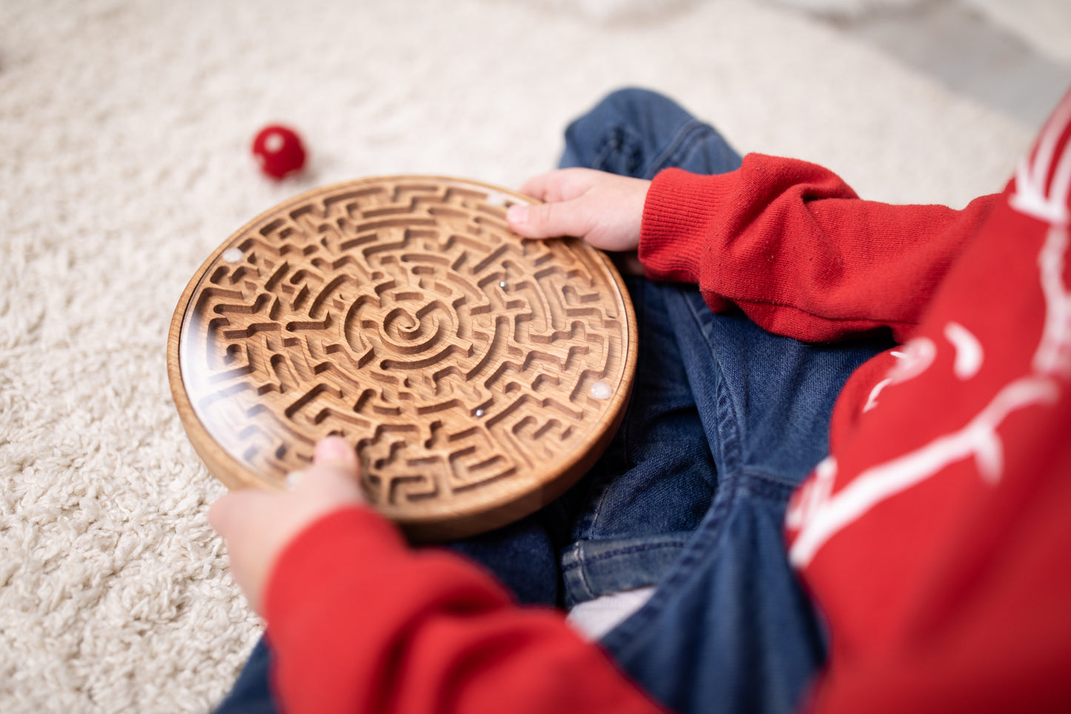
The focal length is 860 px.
What's the depth to the knit cuff located at (x=680, y=222)? Tell me briefly.
=> Roughly 42.3 centimetres.
